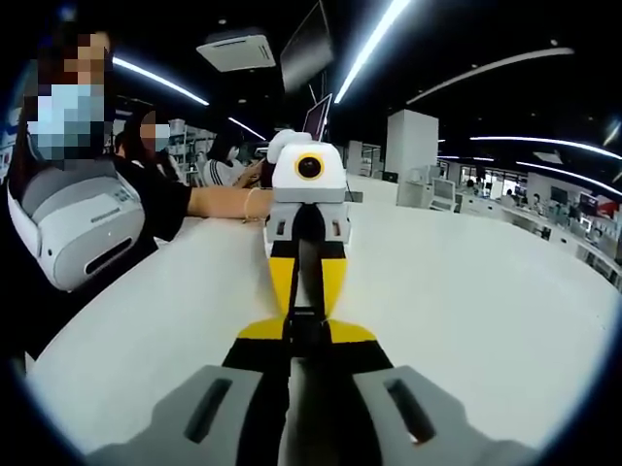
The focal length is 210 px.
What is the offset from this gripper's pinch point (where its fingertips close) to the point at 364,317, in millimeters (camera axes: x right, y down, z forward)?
(27, 5, 4)

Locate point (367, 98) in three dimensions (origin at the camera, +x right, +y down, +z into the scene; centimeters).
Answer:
(142.7, -331.6, 416.6)

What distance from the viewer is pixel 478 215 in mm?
2147

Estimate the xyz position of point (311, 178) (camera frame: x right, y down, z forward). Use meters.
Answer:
(0.001, -0.051, 0.191)

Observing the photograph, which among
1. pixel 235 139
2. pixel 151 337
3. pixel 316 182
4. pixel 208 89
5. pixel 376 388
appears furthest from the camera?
pixel 208 89

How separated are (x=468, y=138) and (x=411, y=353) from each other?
5.976 m

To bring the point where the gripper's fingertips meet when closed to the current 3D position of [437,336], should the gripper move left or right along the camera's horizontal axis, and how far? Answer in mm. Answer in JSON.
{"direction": "right", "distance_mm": 75}

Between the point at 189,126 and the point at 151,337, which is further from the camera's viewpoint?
the point at 189,126

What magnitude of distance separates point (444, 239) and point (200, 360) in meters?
0.388

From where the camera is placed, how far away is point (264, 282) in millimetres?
178

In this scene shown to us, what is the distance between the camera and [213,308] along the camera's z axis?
0.445 feet

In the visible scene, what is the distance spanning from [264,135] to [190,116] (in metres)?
2.210

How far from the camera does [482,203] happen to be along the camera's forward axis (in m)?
2.086

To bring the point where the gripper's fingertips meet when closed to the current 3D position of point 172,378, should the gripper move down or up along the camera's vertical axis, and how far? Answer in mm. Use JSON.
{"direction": "down", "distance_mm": 23}

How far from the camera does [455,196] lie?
2633 mm

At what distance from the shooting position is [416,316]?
0.130 metres

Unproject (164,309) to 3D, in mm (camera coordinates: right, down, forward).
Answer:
(-114, 60, 122)

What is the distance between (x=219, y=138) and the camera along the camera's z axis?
1.384 m

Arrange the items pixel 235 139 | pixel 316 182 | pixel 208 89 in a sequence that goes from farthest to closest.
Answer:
pixel 208 89, pixel 235 139, pixel 316 182

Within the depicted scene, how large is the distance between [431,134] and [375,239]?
17.303 feet

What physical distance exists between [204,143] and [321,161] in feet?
19.164

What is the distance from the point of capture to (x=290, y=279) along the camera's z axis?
0.486ft

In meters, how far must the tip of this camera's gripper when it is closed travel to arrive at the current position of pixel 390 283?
0.080

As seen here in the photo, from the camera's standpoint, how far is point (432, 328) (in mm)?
114

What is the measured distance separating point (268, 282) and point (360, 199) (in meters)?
2.035

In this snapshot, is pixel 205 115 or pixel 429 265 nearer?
pixel 429 265

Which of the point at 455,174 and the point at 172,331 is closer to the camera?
the point at 172,331
